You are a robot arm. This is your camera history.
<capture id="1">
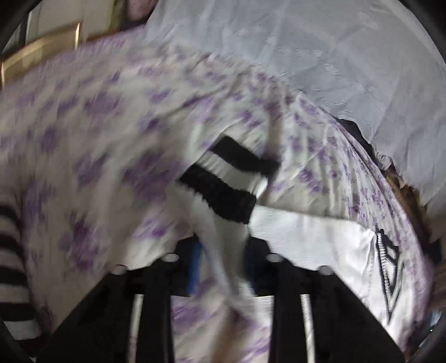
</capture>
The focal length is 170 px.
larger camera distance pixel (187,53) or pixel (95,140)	pixel (187,53)
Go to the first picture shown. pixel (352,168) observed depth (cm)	32.8
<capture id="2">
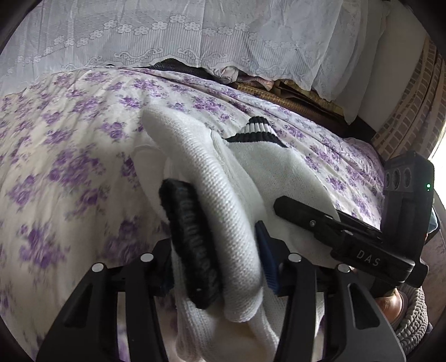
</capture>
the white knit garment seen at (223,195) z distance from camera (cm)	8.7
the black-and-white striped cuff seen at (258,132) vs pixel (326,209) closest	pixel (326,209)
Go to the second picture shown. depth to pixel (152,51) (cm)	42.3
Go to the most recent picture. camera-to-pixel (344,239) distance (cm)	8.6
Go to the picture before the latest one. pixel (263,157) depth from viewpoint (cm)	22.8
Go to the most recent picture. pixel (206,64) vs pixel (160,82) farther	pixel (206,64)
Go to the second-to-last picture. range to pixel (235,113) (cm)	26.9
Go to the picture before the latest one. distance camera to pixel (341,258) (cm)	16.6
